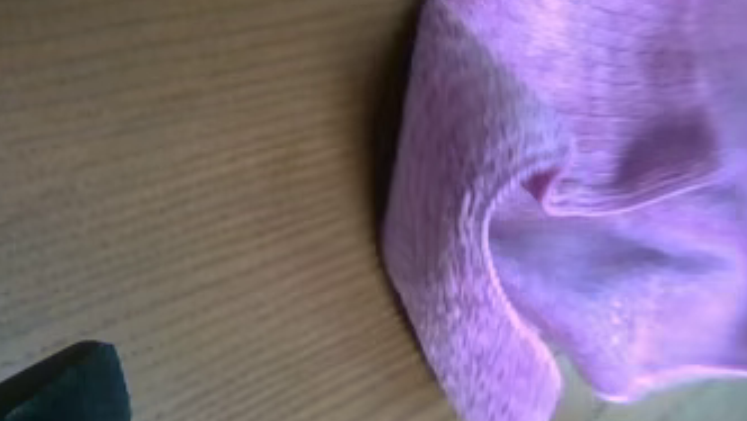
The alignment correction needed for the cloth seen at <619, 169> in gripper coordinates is 6.9 centimetres right and 7.7 centimetres down.
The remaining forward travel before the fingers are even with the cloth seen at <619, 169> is 19.0 centimetres.
